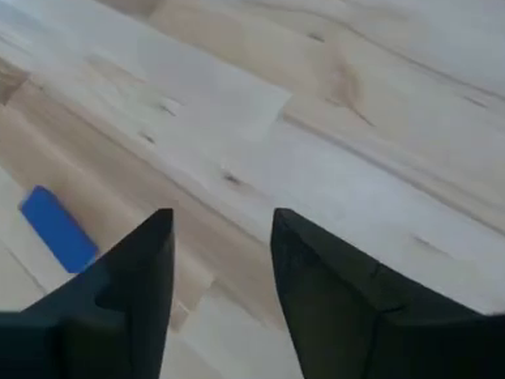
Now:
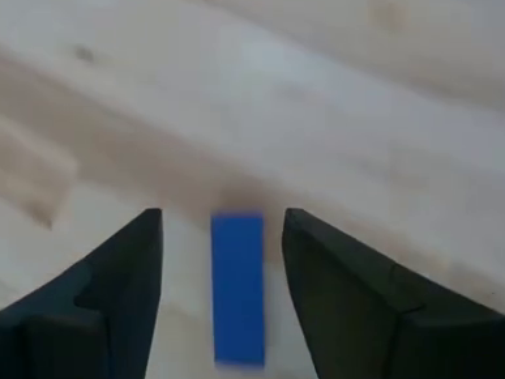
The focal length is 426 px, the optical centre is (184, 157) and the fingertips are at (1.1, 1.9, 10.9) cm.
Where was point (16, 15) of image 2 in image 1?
[178, 137]
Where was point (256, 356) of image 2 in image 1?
out of view
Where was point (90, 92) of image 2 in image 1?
[231, 212]
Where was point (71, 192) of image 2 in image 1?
[202, 304]
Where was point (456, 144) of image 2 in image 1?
out of view
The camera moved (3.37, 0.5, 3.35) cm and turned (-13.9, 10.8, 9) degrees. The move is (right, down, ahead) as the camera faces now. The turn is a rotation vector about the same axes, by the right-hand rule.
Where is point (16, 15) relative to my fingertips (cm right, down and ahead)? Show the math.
Match in image 1: (178, 137)
Lens distortion: small
With the camera's turn undone = (178, 137) rotated by (13.9, -10.8, -9) degrees = (83, 36)
Parallax in x = 83 - 16 = 67 px
Pixels from centre = 83 - 184 = -101 px
Depth = (focal length * move right - pixels from centre * move ahead) / parallax = (426 * 3.37 - (-101) * 3.35) / 67 = (1435.62 - (-338.35)) / 67 = 1773.97 / 67 = 26.5 cm
Right of the camera: about -10.6 cm
Down from the camera: about -9.0 cm
Offset = (right, down, depth) - fingertips = (-10.6, -9.0, 26.5) - (1.1, 1.9, 10.9) = (-11.7, -10.9, 15.6) cm
Between the fingers? no
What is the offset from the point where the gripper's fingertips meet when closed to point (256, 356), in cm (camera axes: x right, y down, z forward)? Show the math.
Match in image 1: out of view, so can't triangulate
Depth by eye: about 20.2 cm
Right of the camera = (x - centre x) * depth / focal length = (256 - 184) * 20.2 / 426 = 3.4 cm
Down from the camera = (y - centre y) * depth / focal length = (356 - 157) * 20.2 / 426 = 9.4 cm
Offset = (right, down, depth) - fingertips = (3.4, 9.4, 20.2) - (1.1, 1.9, 10.9) = (2.3, 7.5, 9.3) cm
Between the fingers? no
